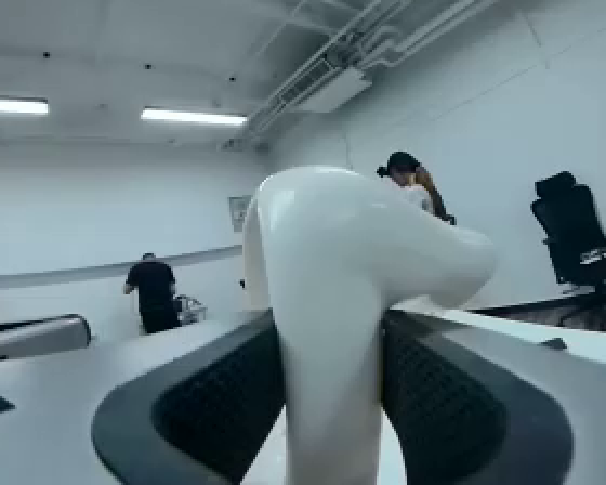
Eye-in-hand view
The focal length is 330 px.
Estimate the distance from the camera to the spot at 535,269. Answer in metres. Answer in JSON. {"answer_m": 2.68}
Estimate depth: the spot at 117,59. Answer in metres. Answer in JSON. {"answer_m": 2.88}
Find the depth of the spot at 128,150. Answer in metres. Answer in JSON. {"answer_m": 4.22}
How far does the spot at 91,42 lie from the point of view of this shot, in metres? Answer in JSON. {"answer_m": 2.55}
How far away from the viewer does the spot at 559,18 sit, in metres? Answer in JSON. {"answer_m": 1.89}
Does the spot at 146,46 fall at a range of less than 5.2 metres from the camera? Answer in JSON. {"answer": true}
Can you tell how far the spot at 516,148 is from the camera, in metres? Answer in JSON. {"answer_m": 2.57}
